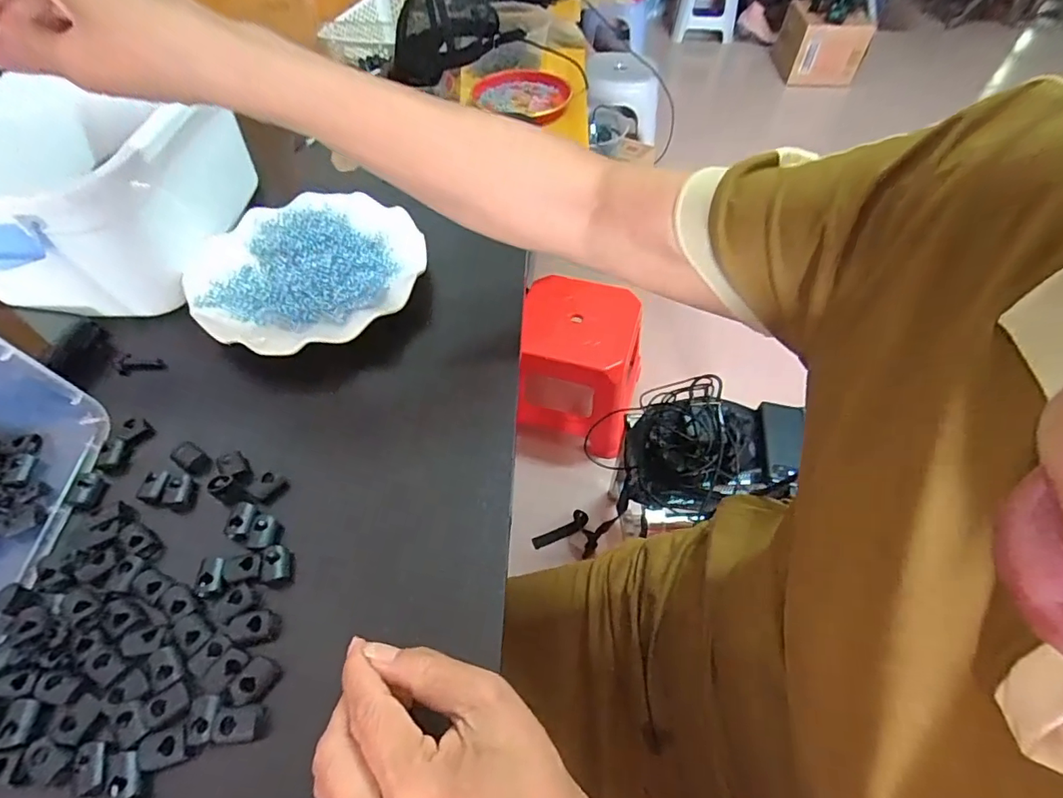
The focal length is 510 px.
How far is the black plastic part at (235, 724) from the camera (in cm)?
24.8
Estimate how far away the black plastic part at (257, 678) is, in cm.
25.7
